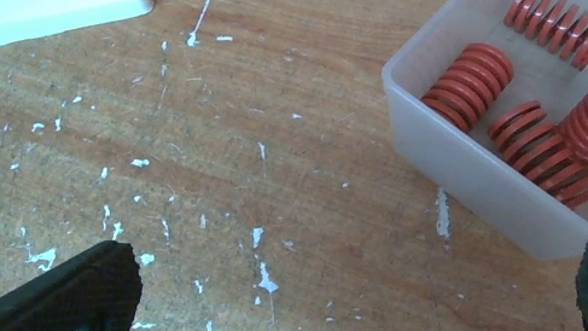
[request] What's the spacing between the jaw tips and the large spring at pixel 563,30 in inches? Round it. Digits only.
[reply] 8
[request] What's the spacing between the jaw tips and the longest spring at pixel 530,144 in inches? Round it. Digits only.
[reply] 6
